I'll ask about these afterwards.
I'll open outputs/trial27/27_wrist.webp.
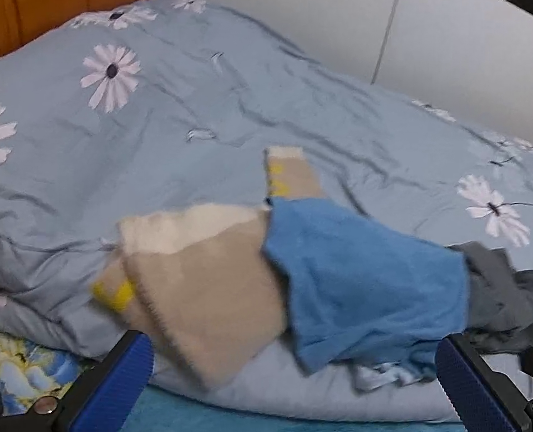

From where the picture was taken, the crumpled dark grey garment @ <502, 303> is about 39.1 cm away.
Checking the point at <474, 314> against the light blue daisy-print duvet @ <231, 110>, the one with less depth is the point at <474, 314>.
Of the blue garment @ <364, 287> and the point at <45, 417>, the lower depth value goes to the point at <45, 417>.
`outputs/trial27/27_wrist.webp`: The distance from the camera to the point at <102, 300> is 34.7 cm.
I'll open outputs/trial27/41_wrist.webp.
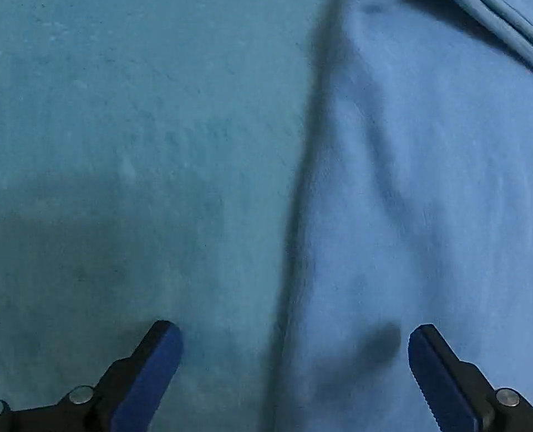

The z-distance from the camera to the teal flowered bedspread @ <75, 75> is 11.1 cm.
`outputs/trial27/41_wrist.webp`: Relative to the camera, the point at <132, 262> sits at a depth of 11.7 cm.
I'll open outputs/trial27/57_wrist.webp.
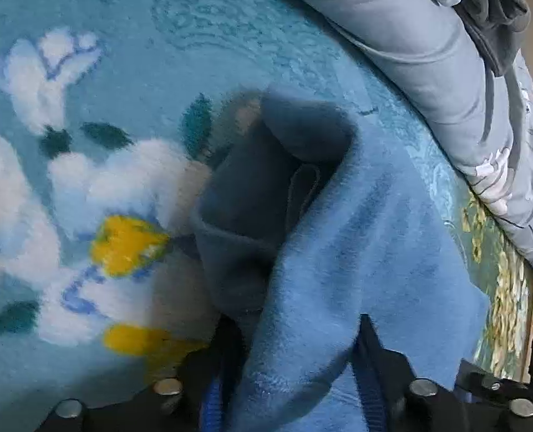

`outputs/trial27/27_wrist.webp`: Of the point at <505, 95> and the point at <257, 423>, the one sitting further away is the point at <505, 95>.
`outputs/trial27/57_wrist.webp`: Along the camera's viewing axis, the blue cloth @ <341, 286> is 10.0 cm out.
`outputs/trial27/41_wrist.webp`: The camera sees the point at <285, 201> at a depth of 12.7 cm.
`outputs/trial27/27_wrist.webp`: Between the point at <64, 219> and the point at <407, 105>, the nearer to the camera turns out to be the point at <64, 219>.
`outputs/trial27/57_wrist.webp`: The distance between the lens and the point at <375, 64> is 20.8 cm.
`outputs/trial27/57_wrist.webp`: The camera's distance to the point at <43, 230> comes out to 8.6 cm.
